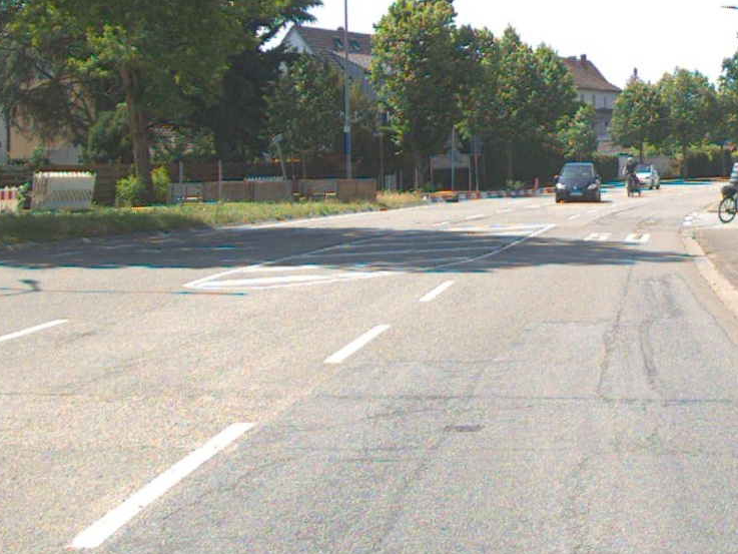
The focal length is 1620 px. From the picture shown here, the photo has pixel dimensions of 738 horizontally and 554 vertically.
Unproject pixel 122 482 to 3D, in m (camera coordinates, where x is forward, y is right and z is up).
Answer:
(8.16, -1.18, -0.94)

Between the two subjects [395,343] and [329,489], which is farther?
[395,343]

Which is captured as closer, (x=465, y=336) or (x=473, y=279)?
(x=465, y=336)

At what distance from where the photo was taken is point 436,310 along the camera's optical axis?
56.8 feet

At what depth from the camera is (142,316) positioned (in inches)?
657

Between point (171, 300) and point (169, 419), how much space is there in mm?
8718

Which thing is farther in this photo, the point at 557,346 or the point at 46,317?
the point at 46,317

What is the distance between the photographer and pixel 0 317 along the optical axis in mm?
16749

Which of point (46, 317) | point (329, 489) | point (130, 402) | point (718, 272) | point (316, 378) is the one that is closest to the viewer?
point (329, 489)

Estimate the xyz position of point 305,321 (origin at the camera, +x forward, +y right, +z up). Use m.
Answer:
(16.00, -0.60, -0.41)

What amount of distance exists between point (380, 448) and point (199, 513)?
1.81m

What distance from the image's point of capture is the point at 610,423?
9586 millimetres

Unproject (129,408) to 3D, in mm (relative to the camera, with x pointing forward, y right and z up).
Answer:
(10465, -1470, -769)

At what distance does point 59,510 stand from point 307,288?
12708mm

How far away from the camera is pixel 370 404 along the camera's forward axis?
34.5 feet

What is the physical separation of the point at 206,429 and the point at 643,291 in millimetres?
11297

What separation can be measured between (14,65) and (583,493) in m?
69.3

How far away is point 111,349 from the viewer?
541 inches

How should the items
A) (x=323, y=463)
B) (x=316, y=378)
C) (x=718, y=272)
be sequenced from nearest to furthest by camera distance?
(x=323, y=463)
(x=316, y=378)
(x=718, y=272)

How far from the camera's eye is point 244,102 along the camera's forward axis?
77.9 m

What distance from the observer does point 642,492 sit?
24.9 feet

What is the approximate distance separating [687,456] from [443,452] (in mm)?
1320

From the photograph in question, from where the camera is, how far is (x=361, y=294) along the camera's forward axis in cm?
1948
